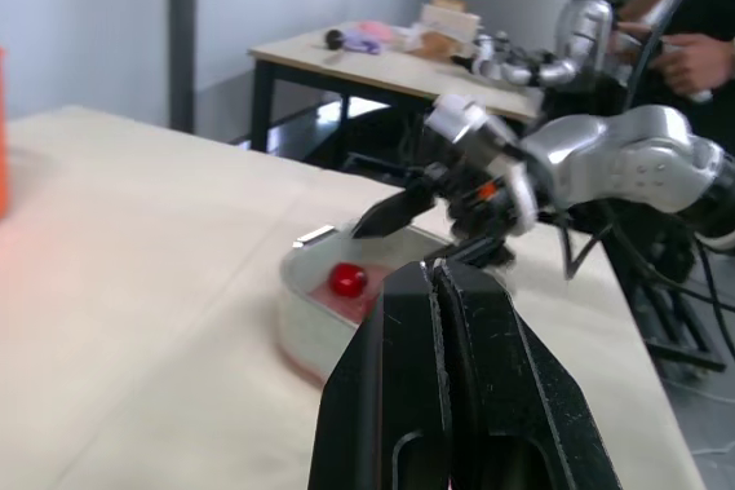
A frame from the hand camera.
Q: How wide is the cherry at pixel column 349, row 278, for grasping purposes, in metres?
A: My estimate is 0.029 m.
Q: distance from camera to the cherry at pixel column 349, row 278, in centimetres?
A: Looks like 39.1 cm.
